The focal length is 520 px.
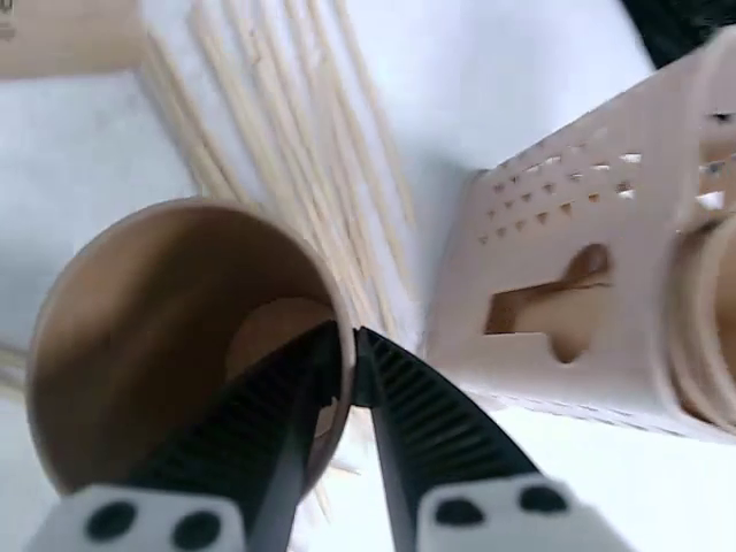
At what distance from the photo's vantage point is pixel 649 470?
35.2cm

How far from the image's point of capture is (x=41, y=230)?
0.776 ft

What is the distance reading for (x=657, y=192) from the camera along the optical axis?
0.179 metres

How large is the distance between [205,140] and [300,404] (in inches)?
7.85

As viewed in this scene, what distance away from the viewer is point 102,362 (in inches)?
5.99

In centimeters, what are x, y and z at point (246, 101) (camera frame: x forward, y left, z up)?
(28.1, 6.2, 9.0)

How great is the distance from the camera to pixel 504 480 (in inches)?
3.27

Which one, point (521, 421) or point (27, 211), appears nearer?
point (27, 211)

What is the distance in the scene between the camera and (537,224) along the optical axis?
0.774 feet

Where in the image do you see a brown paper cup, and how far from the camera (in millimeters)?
(151, 335), 171 millimeters

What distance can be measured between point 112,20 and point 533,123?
257 mm

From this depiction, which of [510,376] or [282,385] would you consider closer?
[282,385]

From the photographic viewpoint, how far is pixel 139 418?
160 millimetres

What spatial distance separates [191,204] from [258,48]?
0.184 metres

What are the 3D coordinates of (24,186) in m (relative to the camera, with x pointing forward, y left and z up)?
(0.236, 0.151, 0.037)

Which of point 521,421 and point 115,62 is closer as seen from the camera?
point 115,62

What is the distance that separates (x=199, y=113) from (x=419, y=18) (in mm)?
156

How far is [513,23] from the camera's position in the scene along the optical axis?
0.361 metres
